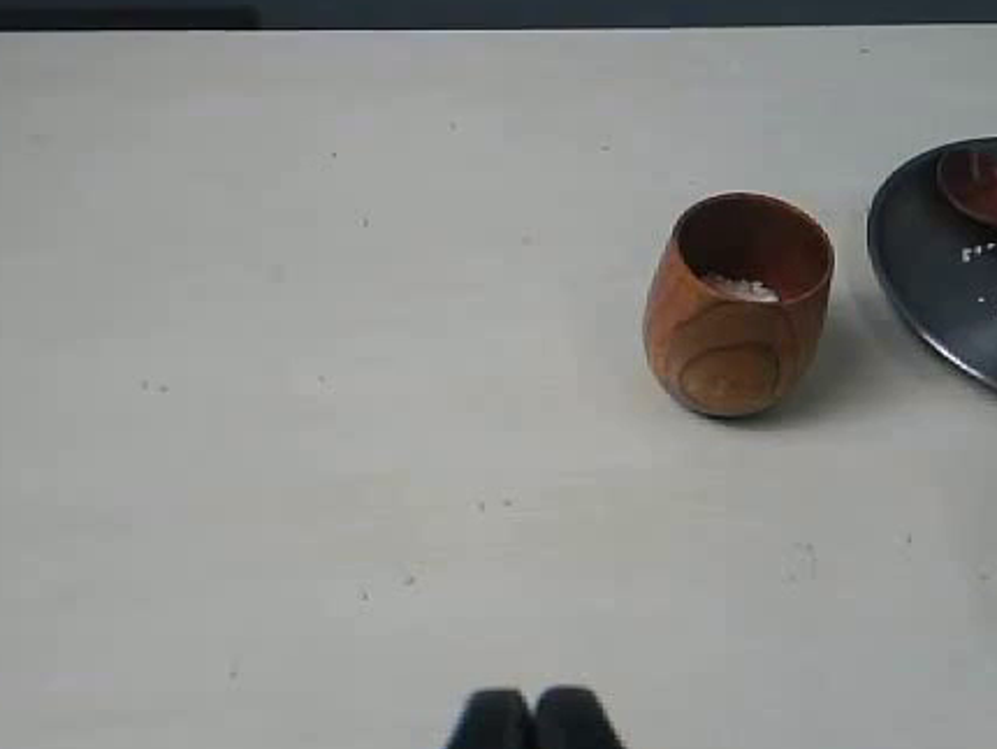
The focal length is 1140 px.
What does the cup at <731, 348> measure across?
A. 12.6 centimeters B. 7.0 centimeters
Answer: B
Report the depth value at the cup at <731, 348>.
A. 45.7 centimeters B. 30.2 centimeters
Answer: A
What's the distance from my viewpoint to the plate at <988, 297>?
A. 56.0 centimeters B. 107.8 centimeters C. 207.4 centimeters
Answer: A
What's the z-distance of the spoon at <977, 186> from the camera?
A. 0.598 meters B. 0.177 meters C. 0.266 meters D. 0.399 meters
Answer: A
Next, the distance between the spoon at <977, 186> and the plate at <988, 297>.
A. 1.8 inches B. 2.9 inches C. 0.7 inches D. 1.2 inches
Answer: B
